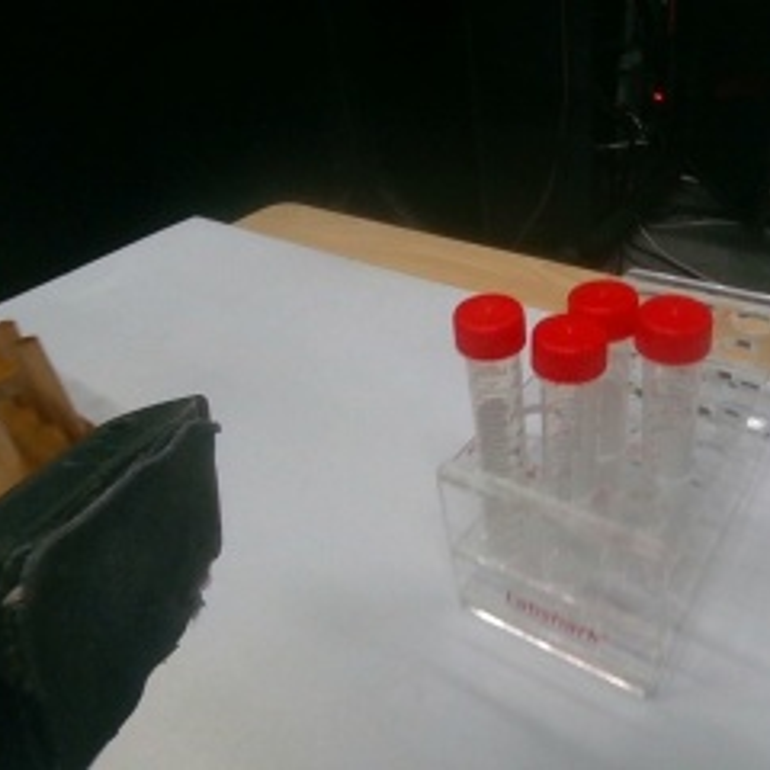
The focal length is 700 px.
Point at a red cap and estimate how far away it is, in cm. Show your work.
Pixel: (675, 322)
Edge pixels: (636, 330), (710, 330)
Apparent span = 710 - 636 = 74 px
Actual span ≈ 1.9 cm
Depth = focal length · actual span / apparent span = 700 · 1.9 / 74 = 18.0 cm
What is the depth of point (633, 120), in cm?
186.4
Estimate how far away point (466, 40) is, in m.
1.447
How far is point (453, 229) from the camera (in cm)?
172.4
